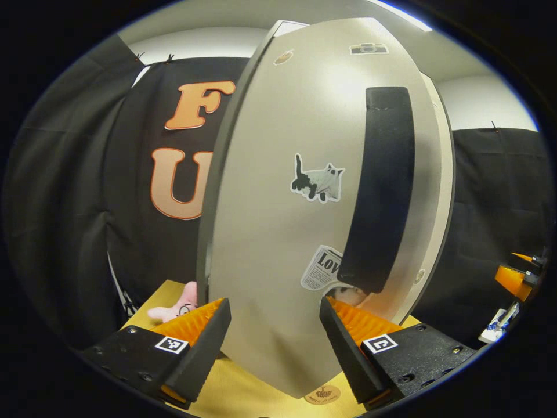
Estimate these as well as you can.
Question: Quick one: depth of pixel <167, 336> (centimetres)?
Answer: 6.6 centimetres

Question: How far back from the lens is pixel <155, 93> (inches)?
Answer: 22.8 inches

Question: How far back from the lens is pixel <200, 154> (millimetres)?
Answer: 654 millimetres

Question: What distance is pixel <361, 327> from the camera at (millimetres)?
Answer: 86 millimetres

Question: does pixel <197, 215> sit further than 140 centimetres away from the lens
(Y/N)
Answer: N

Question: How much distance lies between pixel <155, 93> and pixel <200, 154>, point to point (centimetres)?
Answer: 50.8 centimetres

